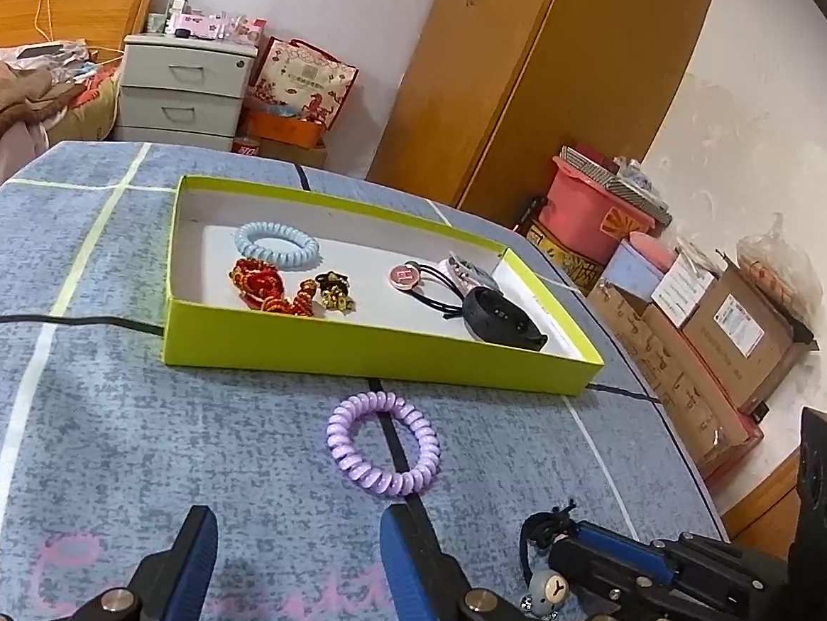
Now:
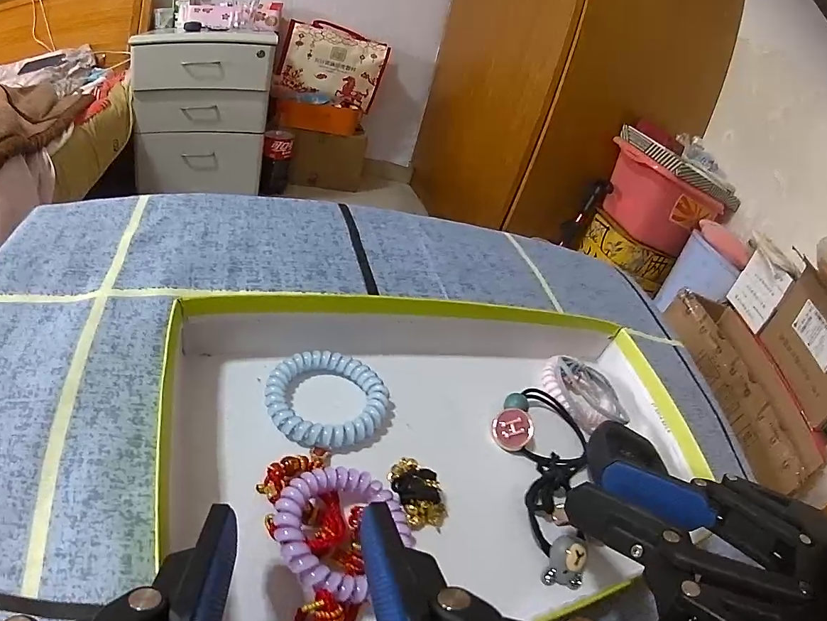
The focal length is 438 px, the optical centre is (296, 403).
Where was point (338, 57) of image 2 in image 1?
[309, 75]
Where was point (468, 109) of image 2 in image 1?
[422, 130]
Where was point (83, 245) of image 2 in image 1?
[104, 163]
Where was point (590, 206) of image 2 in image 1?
[527, 218]
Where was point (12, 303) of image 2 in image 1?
[50, 186]
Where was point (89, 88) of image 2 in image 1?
[81, 79]
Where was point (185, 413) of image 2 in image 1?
[181, 239]
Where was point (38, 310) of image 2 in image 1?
[71, 191]
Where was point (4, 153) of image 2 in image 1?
[15, 115]
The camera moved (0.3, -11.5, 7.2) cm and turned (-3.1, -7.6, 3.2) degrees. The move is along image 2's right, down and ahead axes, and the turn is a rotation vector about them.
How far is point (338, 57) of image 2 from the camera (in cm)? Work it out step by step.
Match in image 1: (309, 75)
Lens distortion: too large to triangulate
Estimated depth ≈ 110.8 cm
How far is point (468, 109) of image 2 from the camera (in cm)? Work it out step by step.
Match in image 1: (422, 130)
Lens distortion: too large to triangulate
Estimated depth ≈ 103.2 cm
